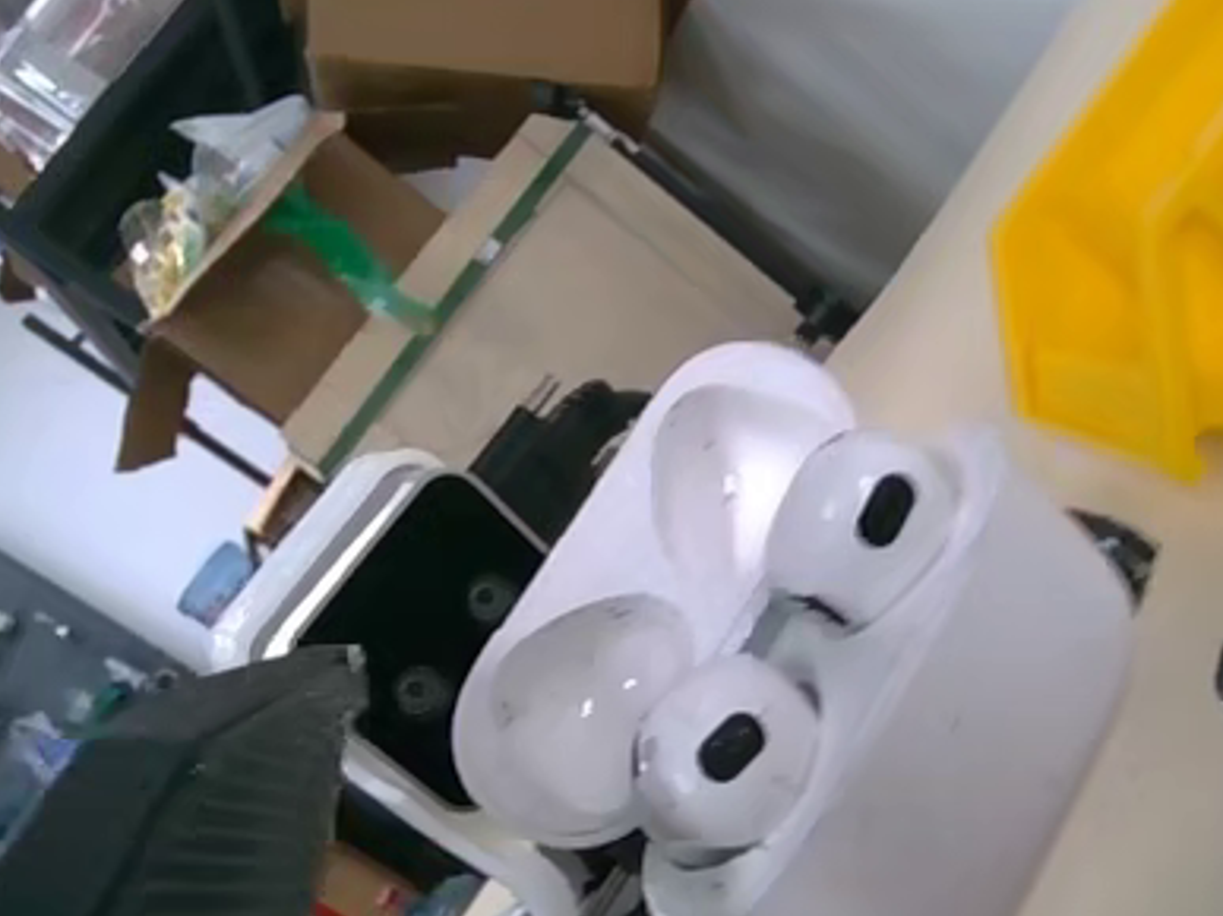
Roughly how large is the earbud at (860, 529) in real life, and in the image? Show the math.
Real size ≈ 1.7 cm
Opposite edges: (821, 608), (903, 444)
Size in pixels = √((903 − 821)² + (608 − 444)²) = 183 px
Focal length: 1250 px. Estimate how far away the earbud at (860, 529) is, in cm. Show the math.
Depth = focal length × real size ÷ size in pixels = 1250 × 1.7 ÷ 183 = 11.6 cm
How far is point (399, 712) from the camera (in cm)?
18.2
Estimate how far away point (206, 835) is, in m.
0.07
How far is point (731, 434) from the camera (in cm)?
13.8
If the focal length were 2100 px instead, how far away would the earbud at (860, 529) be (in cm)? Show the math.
Depth = focal length × real size ÷ size in pixels = 2100 × 1.7 ÷ 183 = 19.5 cm
